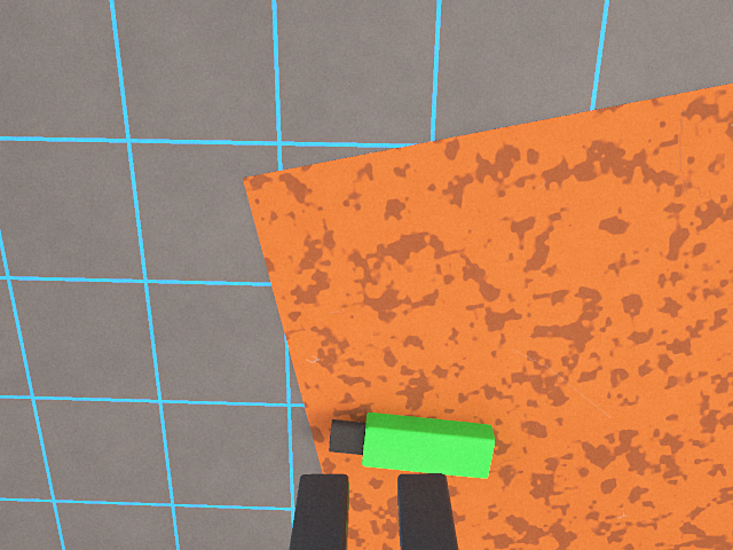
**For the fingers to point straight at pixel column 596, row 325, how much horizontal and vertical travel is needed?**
0.062 m right, 0.006 m up

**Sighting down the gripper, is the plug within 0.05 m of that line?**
yes

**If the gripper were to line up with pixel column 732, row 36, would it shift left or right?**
right

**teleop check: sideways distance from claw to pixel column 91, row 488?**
0.090 m left

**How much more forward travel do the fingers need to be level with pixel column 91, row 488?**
0.064 m

